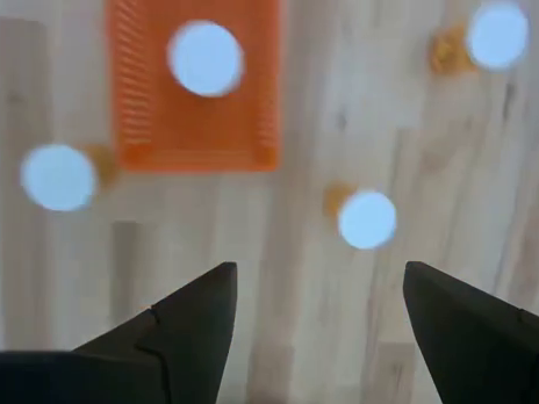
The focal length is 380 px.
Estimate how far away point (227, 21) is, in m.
0.30
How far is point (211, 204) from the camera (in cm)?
33.1
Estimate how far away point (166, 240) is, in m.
0.33
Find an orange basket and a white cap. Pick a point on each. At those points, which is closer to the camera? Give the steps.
Orange basket: pixel (182, 131), depth ≈ 31.3 cm
White cap: pixel (206, 52), depth ≈ 23.9 cm
Comparison: 23.9 < 31.3
Closer: white cap
